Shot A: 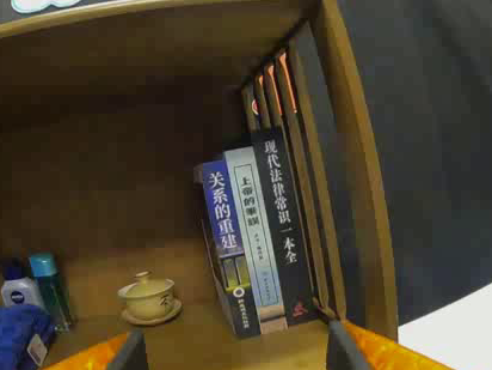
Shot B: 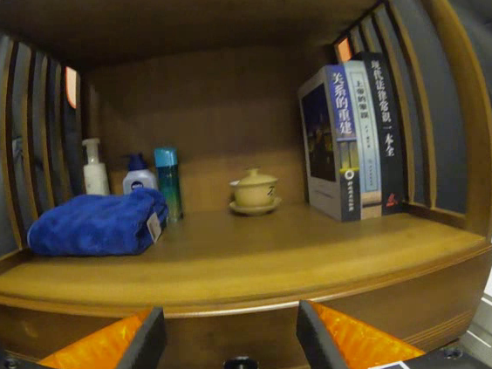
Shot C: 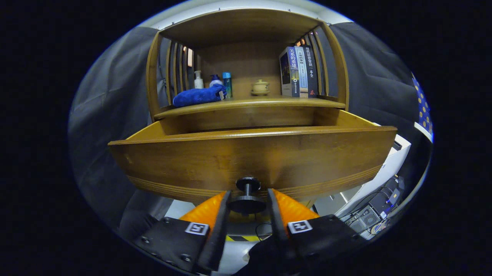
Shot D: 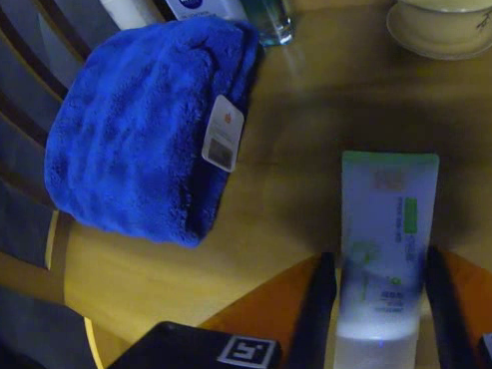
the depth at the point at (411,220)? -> Approx. 12.5 centimeters.
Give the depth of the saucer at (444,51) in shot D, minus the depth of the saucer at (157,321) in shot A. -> -33.9 centimeters.
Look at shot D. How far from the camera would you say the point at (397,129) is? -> Approx. 21.8 centimeters.
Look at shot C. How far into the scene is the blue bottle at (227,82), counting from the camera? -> Approx. 53.3 centimeters.
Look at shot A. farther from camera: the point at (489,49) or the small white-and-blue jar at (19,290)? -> The point at (489,49).
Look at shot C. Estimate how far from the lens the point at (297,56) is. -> Approx. 34.8 centimeters.
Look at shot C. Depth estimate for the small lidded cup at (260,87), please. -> Approx. 51.6 centimeters.
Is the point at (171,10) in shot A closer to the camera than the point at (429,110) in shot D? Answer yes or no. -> No.
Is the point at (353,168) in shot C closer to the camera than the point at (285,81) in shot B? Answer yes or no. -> Yes.
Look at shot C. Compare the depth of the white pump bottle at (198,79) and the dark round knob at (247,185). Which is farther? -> The white pump bottle.
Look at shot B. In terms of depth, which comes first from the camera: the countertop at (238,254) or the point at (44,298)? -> The point at (44,298).
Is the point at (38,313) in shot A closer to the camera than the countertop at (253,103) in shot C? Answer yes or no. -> No.
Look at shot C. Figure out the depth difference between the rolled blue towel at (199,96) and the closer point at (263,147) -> Approx. 24.8 centimeters.
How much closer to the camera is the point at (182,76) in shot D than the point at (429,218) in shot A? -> 113.0 centimeters.
